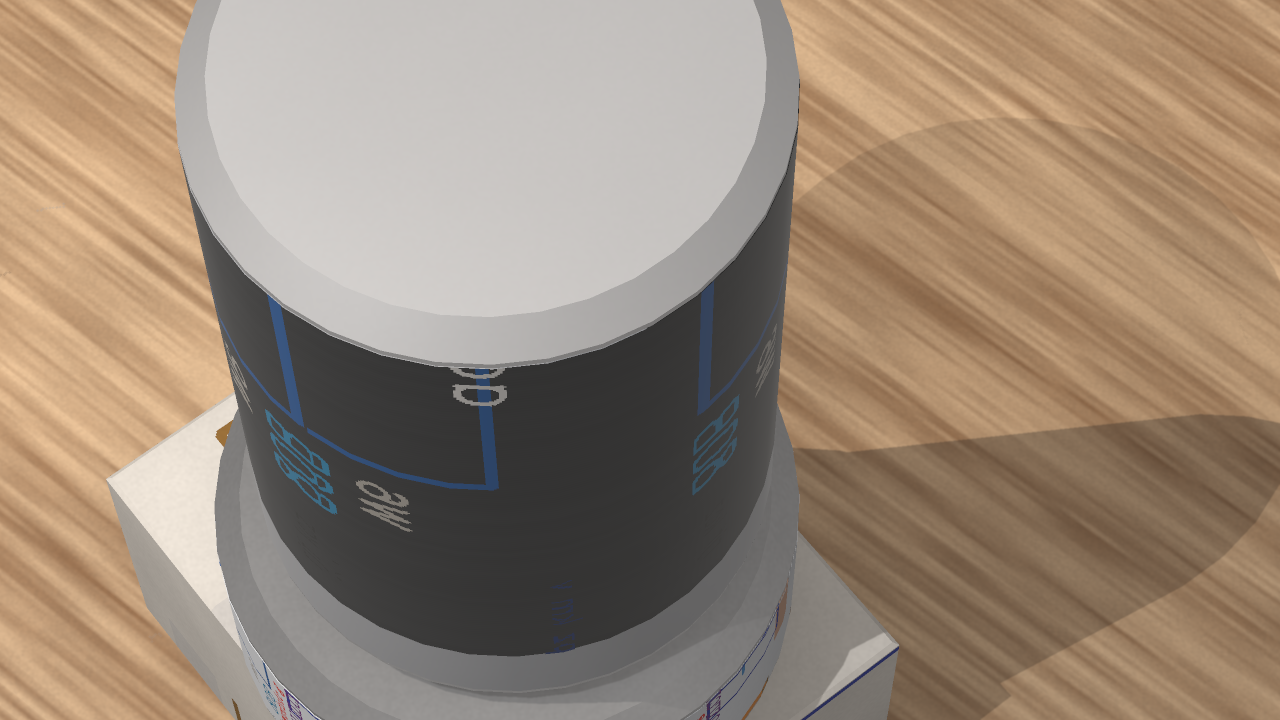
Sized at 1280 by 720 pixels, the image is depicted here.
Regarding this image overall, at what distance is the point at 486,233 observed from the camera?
1.347 feet

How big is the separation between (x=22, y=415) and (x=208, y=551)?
83mm

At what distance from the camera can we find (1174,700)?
0.597 metres

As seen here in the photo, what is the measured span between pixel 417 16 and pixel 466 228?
2.9 centimetres

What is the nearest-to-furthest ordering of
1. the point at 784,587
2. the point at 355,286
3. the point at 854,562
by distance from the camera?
1. the point at 355,286
2. the point at 784,587
3. the point at 854,562

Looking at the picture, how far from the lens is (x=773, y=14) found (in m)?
0.426

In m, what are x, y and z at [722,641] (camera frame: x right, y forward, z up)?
(0.012, 0.507, -0.040)

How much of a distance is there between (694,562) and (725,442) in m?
0.030

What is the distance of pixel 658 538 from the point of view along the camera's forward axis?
0.466m

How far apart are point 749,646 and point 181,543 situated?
0.096m

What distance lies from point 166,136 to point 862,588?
0.151m

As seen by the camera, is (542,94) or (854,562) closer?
(542,94)

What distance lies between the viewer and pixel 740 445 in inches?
18.37

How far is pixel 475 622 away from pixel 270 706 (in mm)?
65

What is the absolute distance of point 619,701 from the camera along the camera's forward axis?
502mm

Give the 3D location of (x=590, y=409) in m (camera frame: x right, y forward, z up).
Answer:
(-0.006, 0.423, -0.006)

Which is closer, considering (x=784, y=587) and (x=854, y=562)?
(x=784, y=587)

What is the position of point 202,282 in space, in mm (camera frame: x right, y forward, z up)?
(-77, 632, 14)

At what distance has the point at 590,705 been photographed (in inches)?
19.77

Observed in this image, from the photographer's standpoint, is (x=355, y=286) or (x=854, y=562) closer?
(x=355, y=286)

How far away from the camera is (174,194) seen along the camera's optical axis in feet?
2.101

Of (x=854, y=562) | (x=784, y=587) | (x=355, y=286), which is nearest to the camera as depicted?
(x=355, y=286)

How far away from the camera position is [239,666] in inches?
21.90
